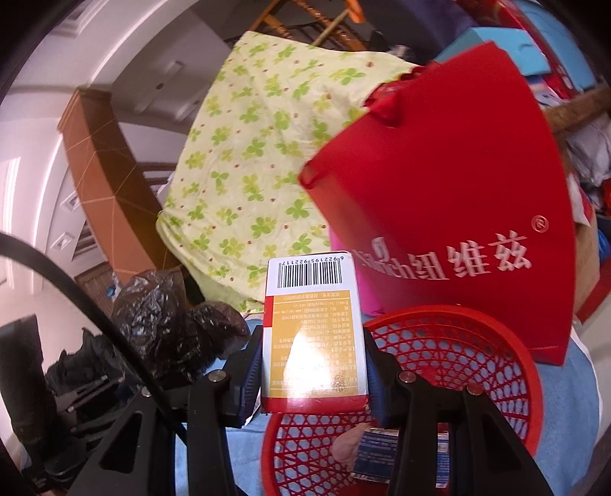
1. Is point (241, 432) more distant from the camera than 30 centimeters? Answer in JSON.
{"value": true}
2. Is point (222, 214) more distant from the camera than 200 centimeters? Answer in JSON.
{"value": false}
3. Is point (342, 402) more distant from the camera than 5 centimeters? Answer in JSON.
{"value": true}
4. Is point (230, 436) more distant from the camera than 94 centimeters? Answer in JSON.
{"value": false}
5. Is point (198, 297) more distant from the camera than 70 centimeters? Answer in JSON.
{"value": true}
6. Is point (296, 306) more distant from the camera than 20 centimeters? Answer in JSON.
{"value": false}
